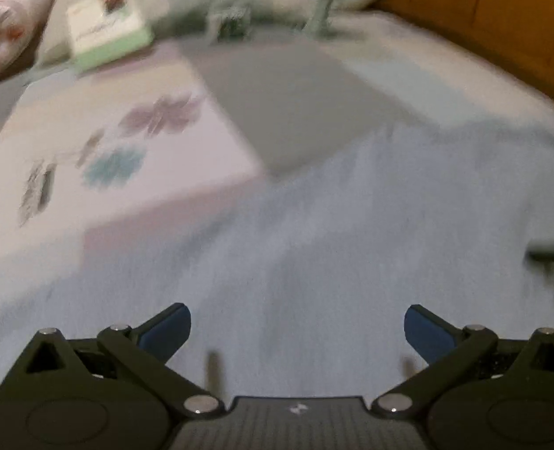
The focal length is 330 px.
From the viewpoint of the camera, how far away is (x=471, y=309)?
0.20 metres

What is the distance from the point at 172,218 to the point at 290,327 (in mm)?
136

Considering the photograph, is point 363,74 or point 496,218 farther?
point 363,74

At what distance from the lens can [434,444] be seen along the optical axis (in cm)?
4.5

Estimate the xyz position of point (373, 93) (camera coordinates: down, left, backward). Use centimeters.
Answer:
(-19.3, -13.9, -44.1)

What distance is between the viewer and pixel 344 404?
0.06 m

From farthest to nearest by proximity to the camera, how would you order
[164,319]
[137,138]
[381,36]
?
[381,36], [137,138], [164,319]

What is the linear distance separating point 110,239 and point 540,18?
95.2cm

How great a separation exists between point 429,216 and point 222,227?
0.17 metres

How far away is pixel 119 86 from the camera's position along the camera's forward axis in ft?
1.50

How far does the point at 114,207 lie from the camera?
0.27 m

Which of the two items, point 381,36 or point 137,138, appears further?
point 381,36

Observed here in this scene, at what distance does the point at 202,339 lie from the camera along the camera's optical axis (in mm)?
183

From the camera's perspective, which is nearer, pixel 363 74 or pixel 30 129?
pixel 30 129

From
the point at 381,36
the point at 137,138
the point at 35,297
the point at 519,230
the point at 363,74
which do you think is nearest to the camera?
the point at 35,297

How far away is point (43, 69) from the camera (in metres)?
0.56

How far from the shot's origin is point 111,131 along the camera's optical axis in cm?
36.0

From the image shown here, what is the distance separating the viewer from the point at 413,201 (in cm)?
27.1

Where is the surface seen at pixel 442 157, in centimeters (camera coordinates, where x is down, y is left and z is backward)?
(-7.2, -17.5, -31.2)

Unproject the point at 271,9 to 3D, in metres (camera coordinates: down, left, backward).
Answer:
(-0.503, 0.022, -0.649)

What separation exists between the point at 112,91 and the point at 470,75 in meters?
0.71

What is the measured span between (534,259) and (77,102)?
2.028 ft

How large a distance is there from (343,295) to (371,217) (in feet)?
0.25
